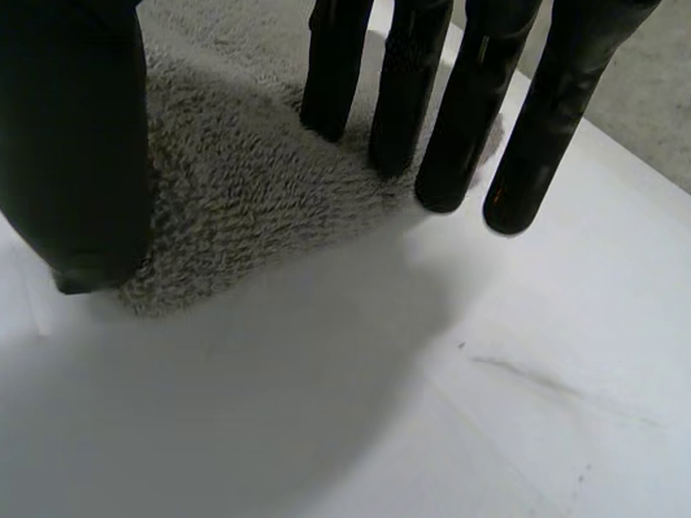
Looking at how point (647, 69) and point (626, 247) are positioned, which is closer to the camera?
point (626, 247)

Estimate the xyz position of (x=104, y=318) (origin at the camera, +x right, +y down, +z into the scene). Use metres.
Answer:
(-0.053, 0.013, 0.111)

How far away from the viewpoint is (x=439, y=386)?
0.477 ft

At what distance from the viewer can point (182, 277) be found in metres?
0.13

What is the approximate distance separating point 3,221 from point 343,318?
0.09 metres

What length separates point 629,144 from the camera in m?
0.58

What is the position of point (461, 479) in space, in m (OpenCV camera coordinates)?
(0.028, 0.054, 0.126)

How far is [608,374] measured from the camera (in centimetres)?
19.3

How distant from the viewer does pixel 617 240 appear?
307 millimetres

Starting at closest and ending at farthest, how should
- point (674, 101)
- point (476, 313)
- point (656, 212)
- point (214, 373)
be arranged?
1. point (214, 373)
2. point (476, 313)
3. point (656, 212)
4. point (674, 101)

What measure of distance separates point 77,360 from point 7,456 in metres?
0.02

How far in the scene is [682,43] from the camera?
525 mm

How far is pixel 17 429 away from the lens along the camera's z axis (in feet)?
0.29

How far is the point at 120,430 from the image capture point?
0.10m

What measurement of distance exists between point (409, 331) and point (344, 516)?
0.06 metres

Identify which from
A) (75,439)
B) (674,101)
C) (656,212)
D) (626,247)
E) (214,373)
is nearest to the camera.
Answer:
(75,439)

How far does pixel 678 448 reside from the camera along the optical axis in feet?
0.59

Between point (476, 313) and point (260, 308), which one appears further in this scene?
point (476, 313)

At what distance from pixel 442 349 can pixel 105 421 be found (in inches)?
3.83

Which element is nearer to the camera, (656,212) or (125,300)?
(125,300)

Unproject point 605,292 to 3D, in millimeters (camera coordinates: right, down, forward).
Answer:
(124, 16, 245)

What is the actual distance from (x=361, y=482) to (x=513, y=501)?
44 mm
